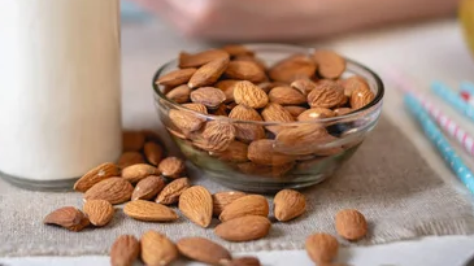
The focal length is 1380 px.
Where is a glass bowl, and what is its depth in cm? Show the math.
Location: (272, 138)
Edge pixels: (173, 138), (373, 127)
Apparent size = sqrt((373 - 173)**2 + (138 - 127)**2) = 200 px
True size ~ 9.4 cm
Distance from the camera = focal length * true size / apparent size = 1380 * 9.4 / 200 = 64.9 cm
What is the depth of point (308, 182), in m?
0.666
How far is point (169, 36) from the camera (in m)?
0.915
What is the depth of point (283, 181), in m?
0.659
